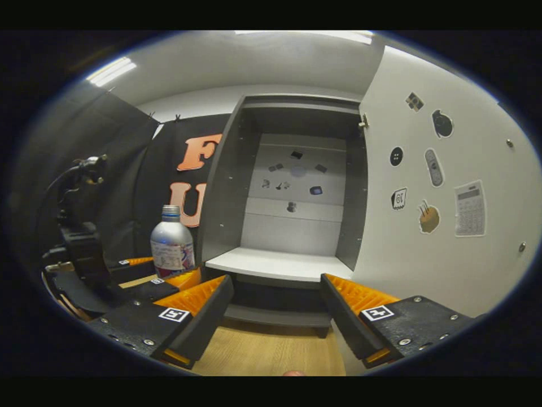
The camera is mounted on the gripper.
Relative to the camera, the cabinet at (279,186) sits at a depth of 30 inches.
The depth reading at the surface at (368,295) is 4 inches.
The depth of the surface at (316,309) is 23 inches.
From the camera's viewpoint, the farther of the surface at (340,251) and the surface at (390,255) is the surface at (340,251).
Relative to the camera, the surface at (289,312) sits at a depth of 22 inches.
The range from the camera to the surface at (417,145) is 7 inches.
